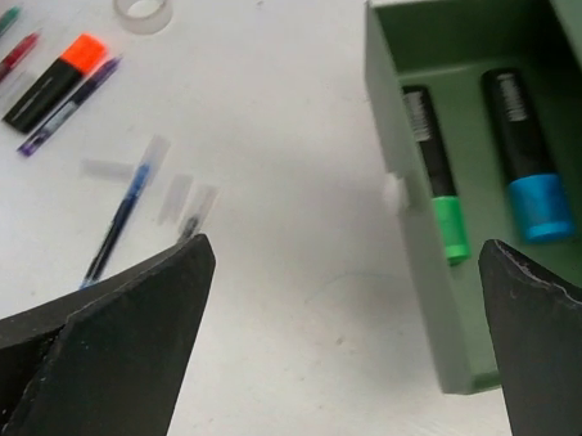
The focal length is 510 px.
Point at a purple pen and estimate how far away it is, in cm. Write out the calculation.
Position in the image: (64, 111)
Edge pixels: (22, 153), (119, 57)
Apparent size = sqrt((119 - 22)^2 + (153 - 57)^2) = 136 px
Actual size: about 11.8 cm
Depth = focal length * actual size / apparent size = 510 * 11.8 / 136 = 44.2 cm
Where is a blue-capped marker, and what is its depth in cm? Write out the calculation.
Position in the image: (544, 220)
Edge pixels: (502, 162), (547, 148)
Apparent size = sqrt((547 - 502)^2 + (162 - 148)^2) = 47 px
Actual size: about 2.5 cm
Depth = focal length * actual size / apparent size = 510 * 2.5 / 47 = 27.1 cm
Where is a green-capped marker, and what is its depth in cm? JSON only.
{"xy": [415, 94], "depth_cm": 28.6}
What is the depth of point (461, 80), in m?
0.306
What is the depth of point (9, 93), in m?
0.434
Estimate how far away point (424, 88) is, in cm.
29.0
